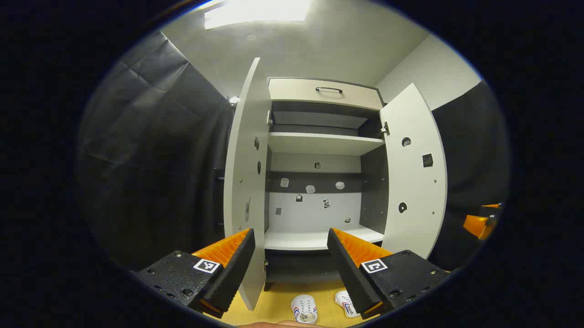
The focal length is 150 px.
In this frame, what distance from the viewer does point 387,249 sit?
355 millimetres

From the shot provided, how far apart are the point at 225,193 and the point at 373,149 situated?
62.6cm

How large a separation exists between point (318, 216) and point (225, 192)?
59.8 cm

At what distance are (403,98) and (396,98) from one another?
4.6cm

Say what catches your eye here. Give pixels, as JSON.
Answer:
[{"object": "yellow wooden floor", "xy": [274, 305]}]

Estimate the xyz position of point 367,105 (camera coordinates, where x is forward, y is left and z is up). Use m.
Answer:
(0.514, -0.323, 0.288)

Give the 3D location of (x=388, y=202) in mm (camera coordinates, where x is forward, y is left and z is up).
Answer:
(441, -362, -156)

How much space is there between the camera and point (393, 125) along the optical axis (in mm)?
422

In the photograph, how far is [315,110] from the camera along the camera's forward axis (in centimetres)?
59.0

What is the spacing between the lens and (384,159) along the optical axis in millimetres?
494

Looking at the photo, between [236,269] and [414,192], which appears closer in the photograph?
[236,269]

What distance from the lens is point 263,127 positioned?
1.351 feet

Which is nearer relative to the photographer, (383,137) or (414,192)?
(414,192)

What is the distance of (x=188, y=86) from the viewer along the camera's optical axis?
1.734ft

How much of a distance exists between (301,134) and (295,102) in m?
0.164

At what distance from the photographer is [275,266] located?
1.609ft

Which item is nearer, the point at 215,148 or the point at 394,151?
the point at 394,151

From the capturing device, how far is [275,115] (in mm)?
645
